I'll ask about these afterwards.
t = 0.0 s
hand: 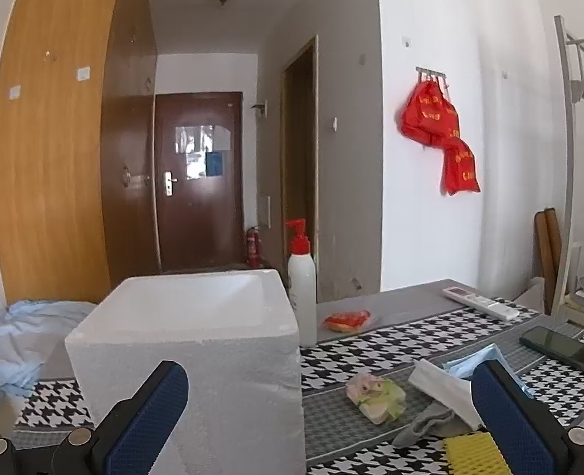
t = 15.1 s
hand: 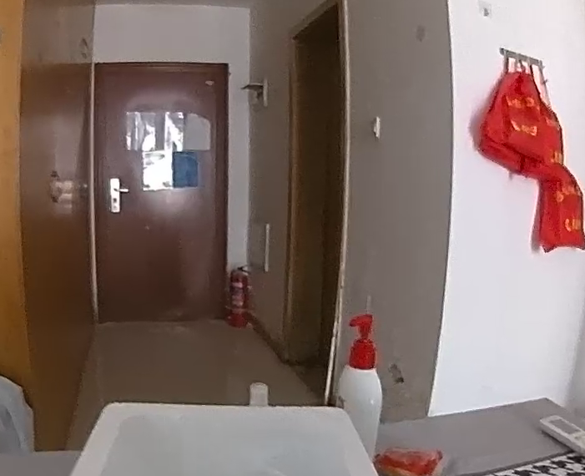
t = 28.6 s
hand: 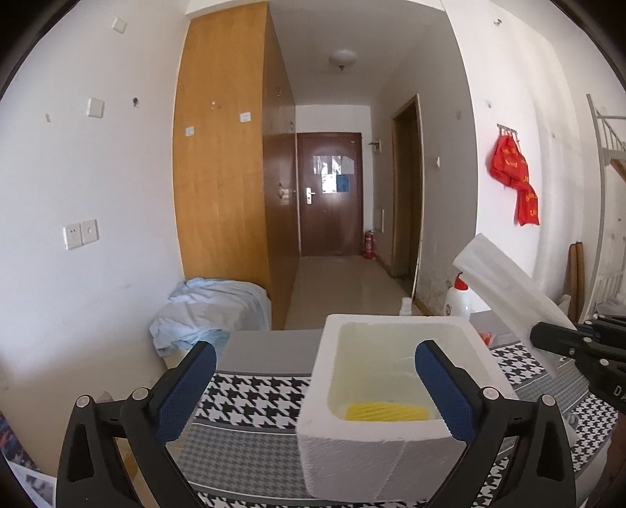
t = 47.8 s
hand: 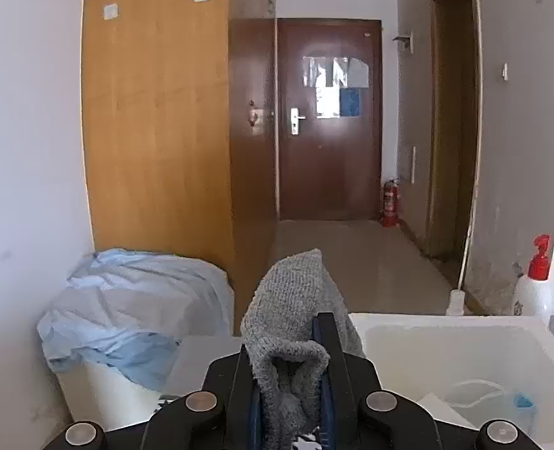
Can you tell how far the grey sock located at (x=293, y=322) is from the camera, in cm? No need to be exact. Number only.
11
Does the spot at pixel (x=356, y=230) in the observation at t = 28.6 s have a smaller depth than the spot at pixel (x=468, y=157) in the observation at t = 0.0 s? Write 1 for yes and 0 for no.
0
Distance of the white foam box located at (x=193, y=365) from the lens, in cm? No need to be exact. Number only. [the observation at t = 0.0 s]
22
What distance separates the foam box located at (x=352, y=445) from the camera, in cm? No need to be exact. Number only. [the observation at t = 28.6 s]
13
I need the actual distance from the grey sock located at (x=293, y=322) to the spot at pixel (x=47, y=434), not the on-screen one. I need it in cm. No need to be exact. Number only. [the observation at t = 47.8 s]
138
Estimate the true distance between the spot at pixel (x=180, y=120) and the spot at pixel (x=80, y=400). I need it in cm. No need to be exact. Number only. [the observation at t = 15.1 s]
228
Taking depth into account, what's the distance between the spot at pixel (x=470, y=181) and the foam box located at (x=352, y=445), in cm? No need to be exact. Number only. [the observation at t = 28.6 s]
159
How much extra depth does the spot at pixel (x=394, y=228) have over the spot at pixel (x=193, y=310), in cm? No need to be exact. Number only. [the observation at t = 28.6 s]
158
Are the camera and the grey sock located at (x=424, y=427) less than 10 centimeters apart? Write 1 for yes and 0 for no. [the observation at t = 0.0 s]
0
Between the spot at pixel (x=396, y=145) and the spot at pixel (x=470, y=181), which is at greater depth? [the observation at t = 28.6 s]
spot at pixel (x=396, y=145)
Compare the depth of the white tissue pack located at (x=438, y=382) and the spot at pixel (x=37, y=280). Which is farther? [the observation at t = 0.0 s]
spot at pixel (x=37, y=280)
